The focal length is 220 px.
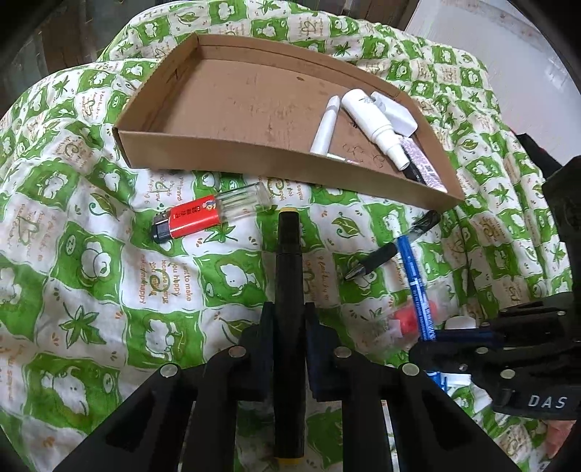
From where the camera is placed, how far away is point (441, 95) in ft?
0.744

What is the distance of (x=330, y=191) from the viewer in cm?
17.3

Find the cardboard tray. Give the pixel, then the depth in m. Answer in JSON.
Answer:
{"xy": [152, 145], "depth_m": 0.100}

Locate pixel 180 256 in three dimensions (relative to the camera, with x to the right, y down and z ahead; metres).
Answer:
(-0.067, 0.005, 0.128)

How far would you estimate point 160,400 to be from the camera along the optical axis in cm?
4.8

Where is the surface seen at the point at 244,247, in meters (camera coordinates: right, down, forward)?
(-0.026, 0.000, 0.138)

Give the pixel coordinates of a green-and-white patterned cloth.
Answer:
[90,290]

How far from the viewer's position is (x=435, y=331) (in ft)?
0.367

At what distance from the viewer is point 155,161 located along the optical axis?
117 millimetres

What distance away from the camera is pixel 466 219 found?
0.175 m

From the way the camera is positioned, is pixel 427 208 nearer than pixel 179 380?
No

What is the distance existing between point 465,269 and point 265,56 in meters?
0.332

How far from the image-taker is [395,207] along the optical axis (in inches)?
7.14

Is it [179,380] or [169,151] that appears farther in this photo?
[169,151]

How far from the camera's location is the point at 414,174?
190mm

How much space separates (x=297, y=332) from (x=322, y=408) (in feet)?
0.185

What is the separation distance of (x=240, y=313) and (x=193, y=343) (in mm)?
33

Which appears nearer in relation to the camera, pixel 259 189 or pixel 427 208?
pixel 259 189

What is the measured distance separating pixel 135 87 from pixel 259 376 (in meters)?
0.259
